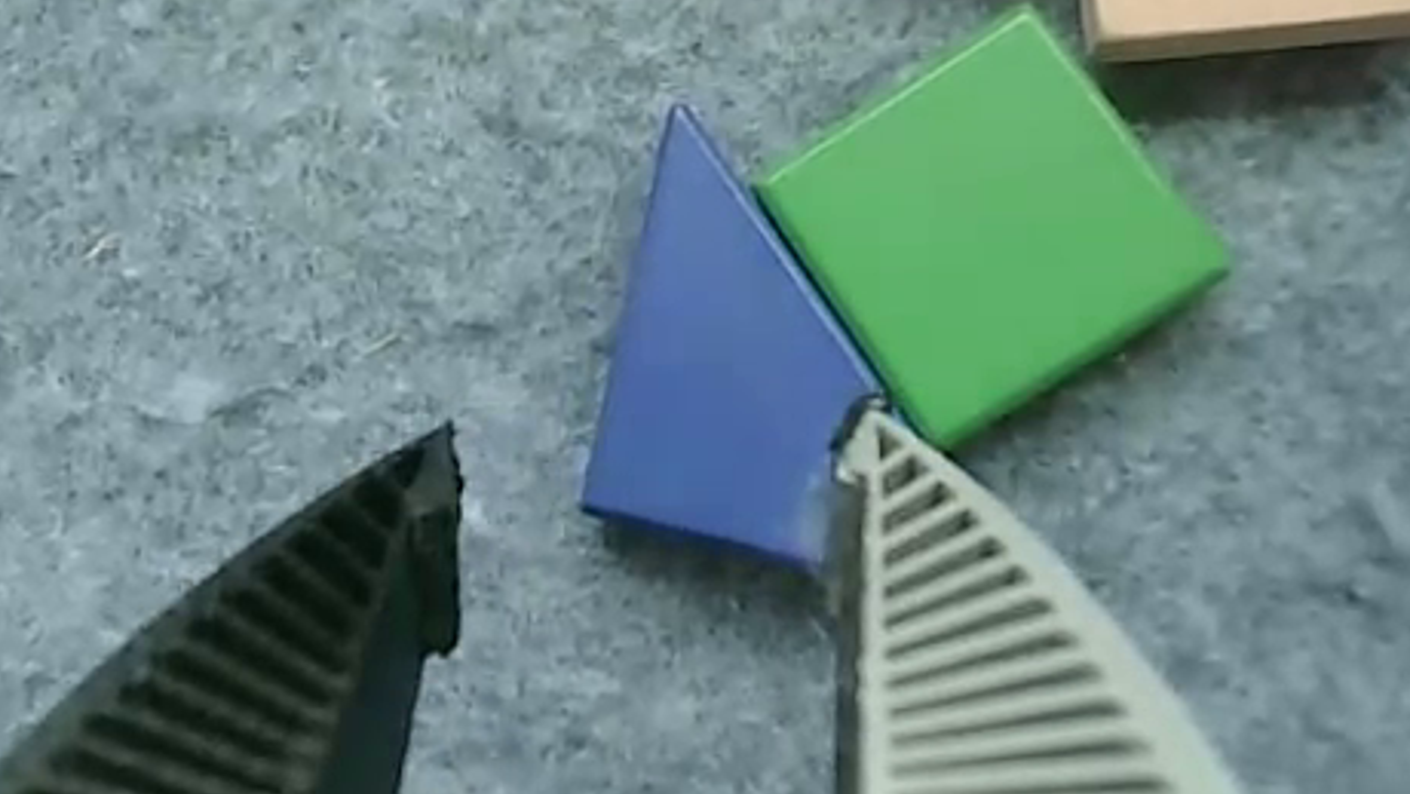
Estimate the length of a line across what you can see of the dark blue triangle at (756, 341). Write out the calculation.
Physical span ≈ 2.6 cm
Endpoints: (623, 310), (868, 367)
Span in the image = √((868 − 623)² + (367 − 310)²) = 252 px
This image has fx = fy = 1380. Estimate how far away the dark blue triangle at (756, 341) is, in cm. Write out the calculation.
Distance from the camera = focal length × physical span / span in the image = 1380 × 2.6 / 252 = 14.2 cm
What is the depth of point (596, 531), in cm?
15.7
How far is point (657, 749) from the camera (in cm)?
15.2
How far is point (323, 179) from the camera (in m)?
0.17
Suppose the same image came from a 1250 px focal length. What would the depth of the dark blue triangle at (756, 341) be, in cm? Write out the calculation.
Distance from the camera = focal length × physical span / span in the image = 1250 × 2.6 / 252 = 12.9 cm
